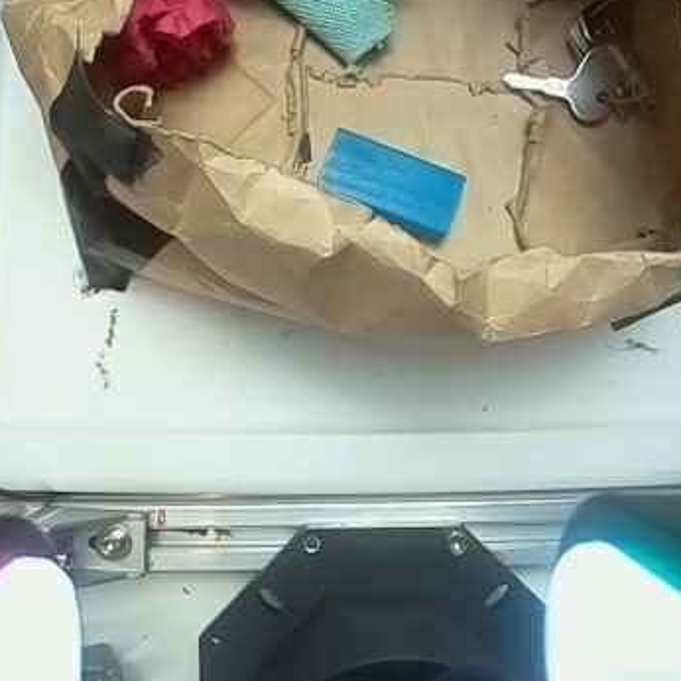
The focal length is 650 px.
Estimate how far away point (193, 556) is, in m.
0.283
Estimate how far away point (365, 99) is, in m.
0.304
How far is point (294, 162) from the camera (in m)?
0.298
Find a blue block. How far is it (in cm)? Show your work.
Pixel: (390, 180)
Edge pixels: (326, 161), (458, 213)
Apparent size = √((458 − 326)² + (213 − 161)²) = 142 px
Actual size ≈ 6.3 cm
Depth = focal length × actual size ÷ apparent size = 650 × 6.3 ÷ 142 = 28.8 cm
